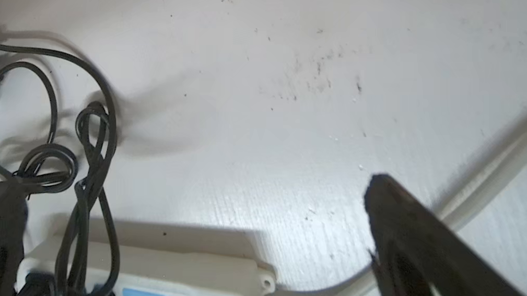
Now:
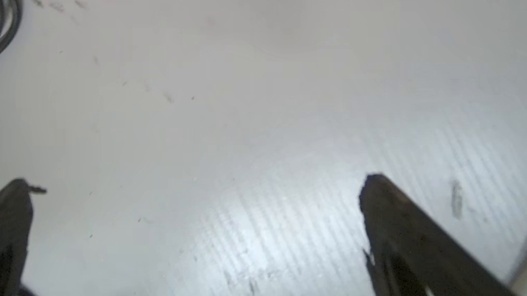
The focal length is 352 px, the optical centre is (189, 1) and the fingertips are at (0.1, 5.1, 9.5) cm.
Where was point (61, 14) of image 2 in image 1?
out of view
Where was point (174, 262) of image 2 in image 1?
[246, 41]
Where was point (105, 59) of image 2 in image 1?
out of view
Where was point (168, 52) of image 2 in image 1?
out of view
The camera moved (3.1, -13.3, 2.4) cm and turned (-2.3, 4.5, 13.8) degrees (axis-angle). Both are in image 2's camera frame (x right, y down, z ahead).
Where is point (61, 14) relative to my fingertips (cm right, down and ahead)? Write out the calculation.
In image 1: out of view, so can't triangulate
Depth by eye ≈ 20.6 cm
Right of the camera = (x - centre x) × depth / focal length = (61 - 189) × 20.6 / 352 = -7.5 cm
Down from the camera = (y - centre y) × depth / focal length = (14 - 1) × 20.6 / 352 = 0.8 cm
Offset = (right, down, depth) - fingertips = (-7.5, 0.8, 20.6) - (0.1, 5.1, 9.5) = (-7.6, -4.3, 11.1) cm
If I closed now, would that point be between the fingertips? no
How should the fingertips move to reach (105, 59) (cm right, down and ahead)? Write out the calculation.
In image 1: out of view, so can't triangulate
Depth by eye ≈ 20.0 cm
Right of the camera ≈ -4.8 cm
Down from the camera ≈ 3.1 cm
Offset = (right, down, depth) - fingertips = (-4.8, 3.1, 20.0) - (0.1, 5.1, 9.5) = (-4.9, -2.0, 10.5) cm
If I closed now, would that point be between the fingertips? no
